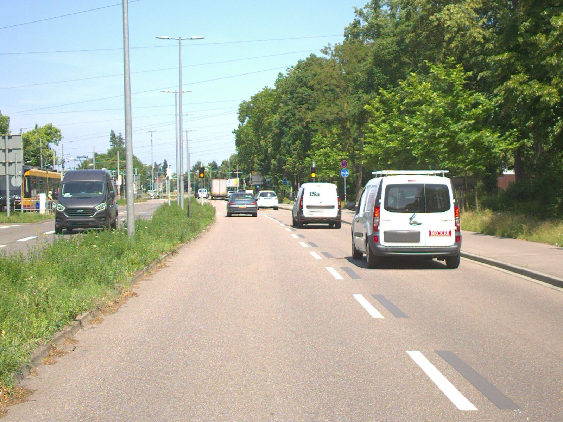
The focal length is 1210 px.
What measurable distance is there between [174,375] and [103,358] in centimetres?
117

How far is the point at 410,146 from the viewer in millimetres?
51426

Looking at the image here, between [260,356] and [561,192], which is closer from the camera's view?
[260,356]

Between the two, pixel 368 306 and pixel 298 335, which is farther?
pixel 368 306

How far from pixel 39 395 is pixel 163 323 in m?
4.56

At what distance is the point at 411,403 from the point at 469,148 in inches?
1433

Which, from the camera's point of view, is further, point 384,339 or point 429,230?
point 429,230

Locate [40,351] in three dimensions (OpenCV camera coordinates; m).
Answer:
(-1.98, 1.15, 9.92)

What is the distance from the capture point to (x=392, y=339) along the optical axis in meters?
12.2

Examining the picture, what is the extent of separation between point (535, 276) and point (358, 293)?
15.4 ft

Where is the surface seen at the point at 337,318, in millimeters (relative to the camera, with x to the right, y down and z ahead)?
(653, 1246, 14087)

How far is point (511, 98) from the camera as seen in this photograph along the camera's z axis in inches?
2053

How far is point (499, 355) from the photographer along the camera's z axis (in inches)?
437

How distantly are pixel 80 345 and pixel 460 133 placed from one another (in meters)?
33.5

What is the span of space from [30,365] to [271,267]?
44.7 ft

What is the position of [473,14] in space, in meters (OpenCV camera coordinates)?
(8.15, -8.30, 51.24)

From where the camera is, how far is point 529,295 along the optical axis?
56.5 feet

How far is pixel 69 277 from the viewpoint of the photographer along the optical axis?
15.5 meters

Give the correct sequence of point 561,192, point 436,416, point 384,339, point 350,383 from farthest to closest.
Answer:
point 561,192 > point 384,339 > point 350,383 > point 436,416

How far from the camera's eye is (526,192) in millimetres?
51998

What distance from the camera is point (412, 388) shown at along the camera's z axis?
9164 millimetres

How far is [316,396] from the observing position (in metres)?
8.86

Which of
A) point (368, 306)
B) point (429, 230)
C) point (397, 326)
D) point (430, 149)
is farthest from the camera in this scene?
point (430, 149)
